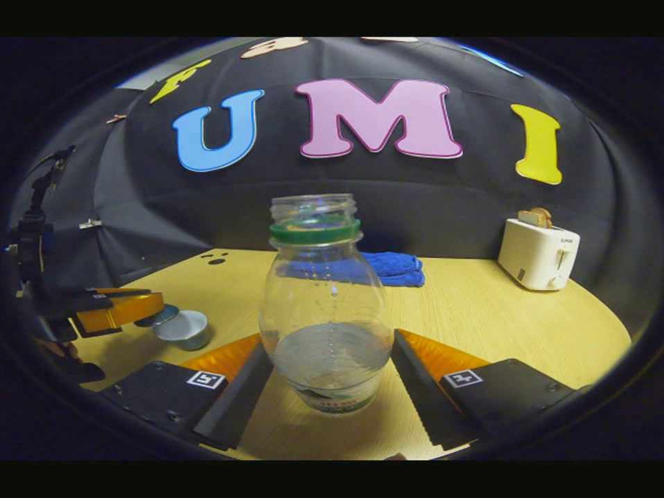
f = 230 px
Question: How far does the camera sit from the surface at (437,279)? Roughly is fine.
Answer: 19in

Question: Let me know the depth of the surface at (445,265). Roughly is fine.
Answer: 22in

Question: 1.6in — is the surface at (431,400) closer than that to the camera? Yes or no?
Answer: no

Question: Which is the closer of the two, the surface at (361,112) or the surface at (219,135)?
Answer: the surface at (361,112)

